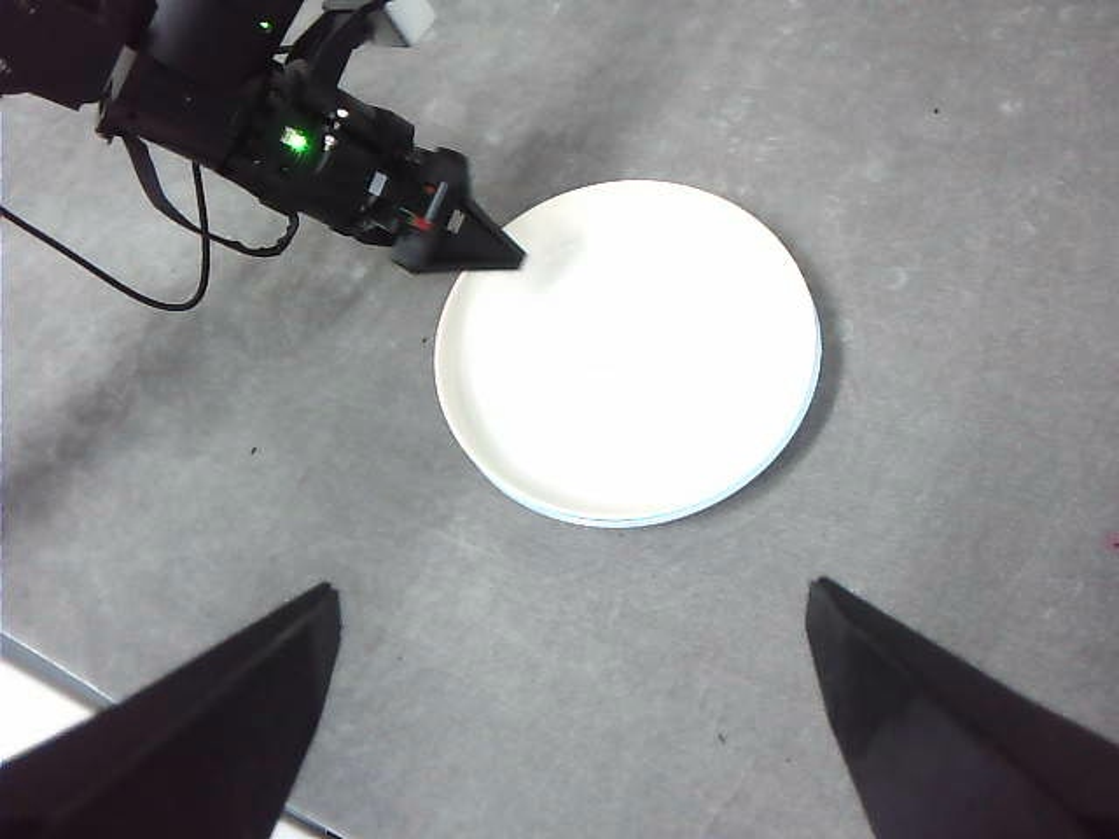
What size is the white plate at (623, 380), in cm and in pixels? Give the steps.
Actual span ≈ 20.6 cm
Opposite edges: (496, 486), (760, 223)
Span in the image = √((760 − 496)² + (486 − 223)²) = 373 px
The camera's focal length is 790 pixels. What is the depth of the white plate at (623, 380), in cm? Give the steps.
Depth = focal length × actual span ÷ span in the image = 790 × 20.6 ÷ 373 = 43.6 cm
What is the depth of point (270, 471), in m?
0.468
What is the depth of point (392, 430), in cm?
46.2
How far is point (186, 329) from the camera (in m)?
0.536
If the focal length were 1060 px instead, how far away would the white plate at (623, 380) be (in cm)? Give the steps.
Depth = focal length × actual span ÷ span in the image = 1060 × 20.6 ÷ 373 = 58.5 cm
